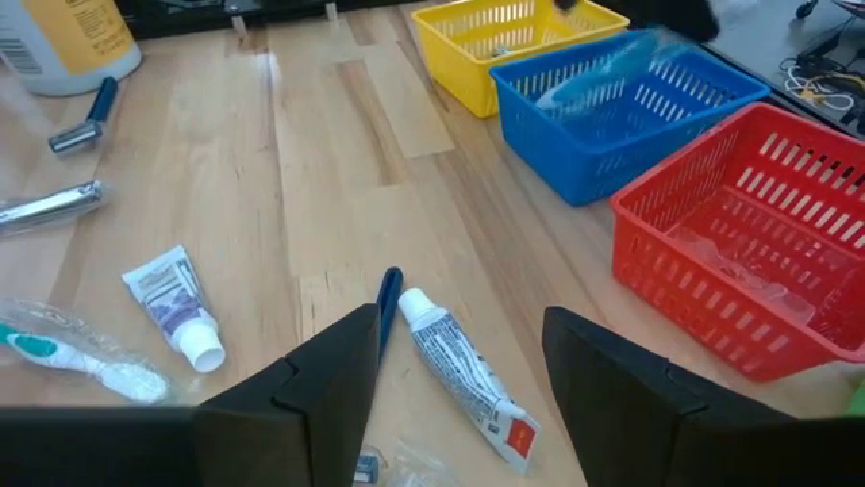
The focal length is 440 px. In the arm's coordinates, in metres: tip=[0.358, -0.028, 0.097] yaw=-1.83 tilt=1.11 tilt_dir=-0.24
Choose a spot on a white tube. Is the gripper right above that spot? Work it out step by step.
White tube: pixel (508, 428)
Spot straight below the gripper: (463, 464)
Offset right in the picture ≈ 0.019 m
Offset up in the picture ≈ 0.007 m
Picture right, in the arm's axes = (cos(yaw), sin(yaw)) = (cos(-1.83), sin(-1.83)) = (-0.256, -0.967)
Picture up, in the arm's axes = (-sin(yaw), cos(yaw)) = (0.967, -0.256)
Move = offset right × picture right + offset up × picture up = 0.019 × (-0.256, -0.967) + 0.007 × (0.967, -0.256) = (0.002, -0.020) m
New position = tip + move = (0.358, -0.028) + (0.002, -0.020) = (0.360, -0.048) m
Distance to move = √(0.002² + (-0.020)²) = 0.02010 m
Lined up (within 0.02 m)? 0.02010 ≥ 0.02, so no
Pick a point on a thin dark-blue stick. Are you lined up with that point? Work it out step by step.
Thin dark-blue stick: pixel (392, 283)
Spot straight below the gripper: (463, 464)
Offset right in the picture ≈ -0.035 m
Offset up in the picture ≈ 0.094 m
Picture right, in the arm's axes = (cos(yaw), sin(yaw)) = (cos(-1.83), sin(-1.83)) = (-0.256, -0.967)
Picture up, in the arm's axes = (-sin(yaw), cos(yaw)) = (0.967, -0.256)
Move = offset right × picture right + offset up × picture up = -0.035 × (-0.256, -0.967) + 0.094 × (0.967, -0.256) = (0.100, 0.010) m
New position = tip + move = (0.358, -0.028) + (0.100, 0.010) = (0.458, -0.018) m
Distance to move = √(0.100² + 0.010²) = 0.100 m
Lined up (within 0.02 m)? 0.100 ≥ 0.02, so no
